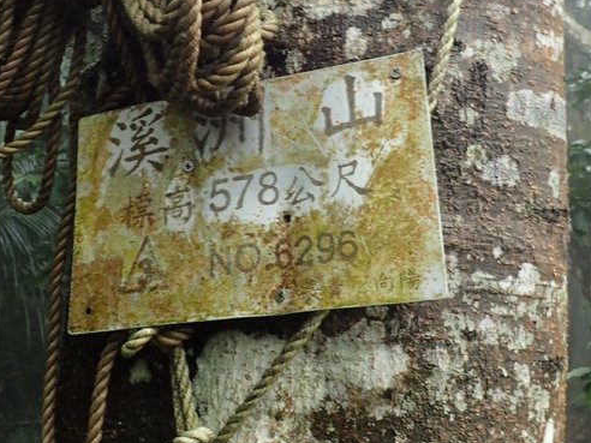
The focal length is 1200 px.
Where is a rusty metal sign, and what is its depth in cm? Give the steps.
Location: (261, 202)
Edge pixels: (77, 246), (430, 166)
Size in pixels = √((430 − 77)² + (246 − 166)²) = 362 px
Actual size ≈ 24.9 cm
Distance = focal length × actual size ÷ size in pixels = 1200 × 24.9 ÷ 362 = 82.5 cm
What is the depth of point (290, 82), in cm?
83.2
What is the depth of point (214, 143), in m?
0.84
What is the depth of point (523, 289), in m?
0.83
